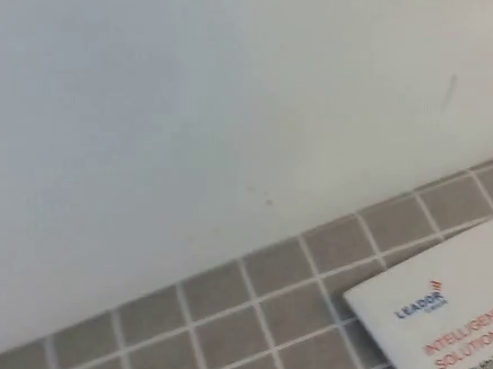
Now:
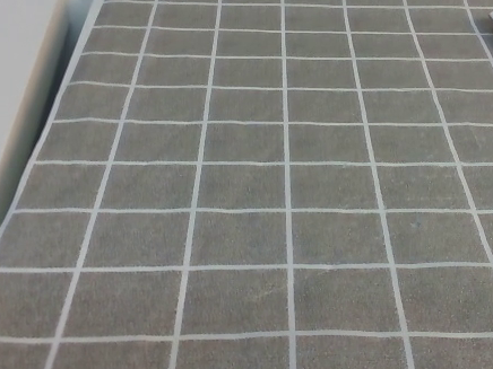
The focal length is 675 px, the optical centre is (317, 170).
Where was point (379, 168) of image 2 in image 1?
out of view
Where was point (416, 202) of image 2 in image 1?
out of view
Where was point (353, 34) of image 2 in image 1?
out of view
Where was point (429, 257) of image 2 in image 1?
out of view
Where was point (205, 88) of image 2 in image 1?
out of view
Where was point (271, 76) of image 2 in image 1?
out of view
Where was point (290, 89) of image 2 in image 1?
out of view
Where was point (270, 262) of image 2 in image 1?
out of view
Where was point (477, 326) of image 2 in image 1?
out of view
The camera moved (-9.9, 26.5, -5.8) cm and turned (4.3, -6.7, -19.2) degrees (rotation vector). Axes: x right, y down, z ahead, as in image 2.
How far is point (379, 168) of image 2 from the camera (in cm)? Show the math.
Match in image 1: out of view, so can't triangulate
Depth by eye ≈ 39.7 cm
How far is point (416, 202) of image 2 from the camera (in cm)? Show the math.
Match in image 1: out of view, so can't triangulate
Depth by eye ≈ 37.4 cm
